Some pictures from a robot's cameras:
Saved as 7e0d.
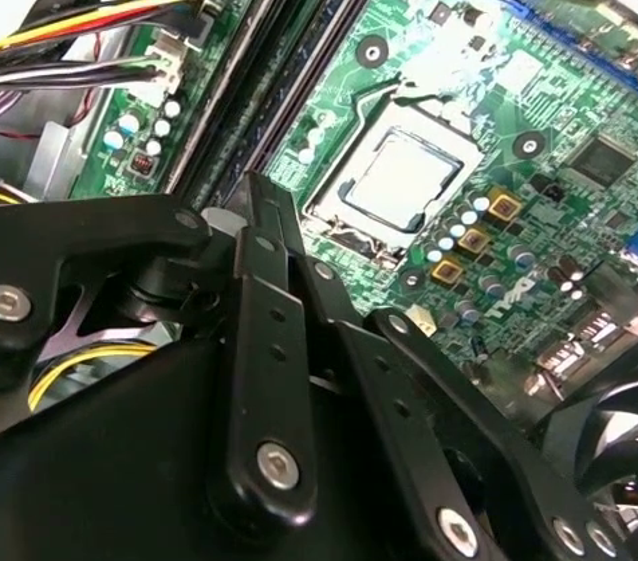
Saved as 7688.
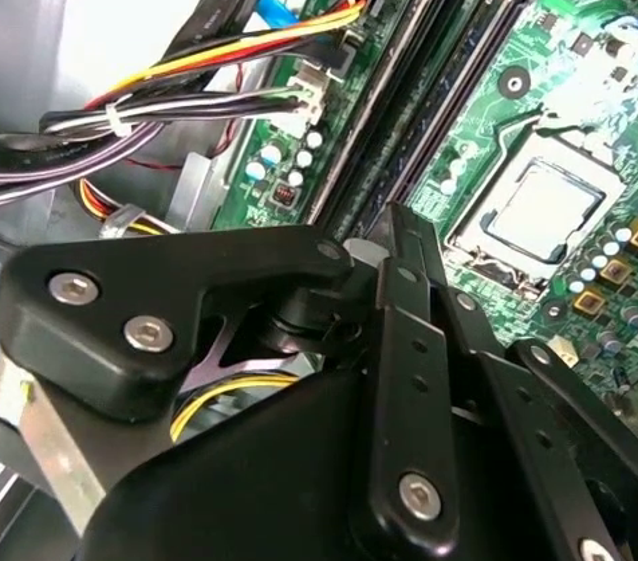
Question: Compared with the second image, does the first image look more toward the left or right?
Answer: Right.

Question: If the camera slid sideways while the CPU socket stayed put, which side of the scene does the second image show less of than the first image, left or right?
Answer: Right.

